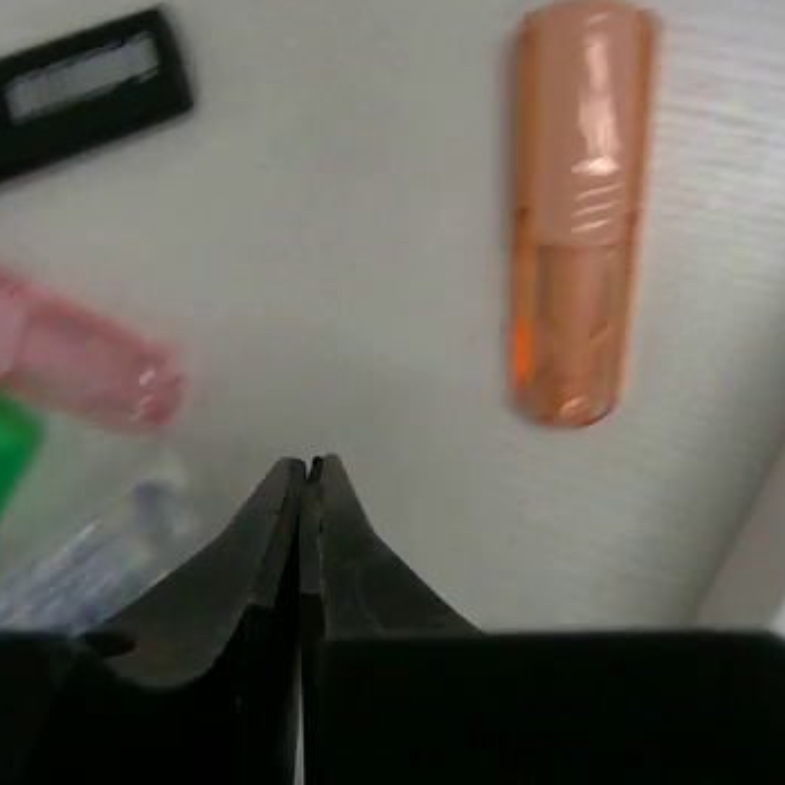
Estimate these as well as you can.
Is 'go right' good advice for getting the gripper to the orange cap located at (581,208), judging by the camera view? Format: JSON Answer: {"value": "yes"}
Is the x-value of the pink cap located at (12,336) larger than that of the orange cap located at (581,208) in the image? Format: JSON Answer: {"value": "no"}
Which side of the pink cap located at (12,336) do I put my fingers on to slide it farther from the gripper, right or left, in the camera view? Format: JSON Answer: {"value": "right"}
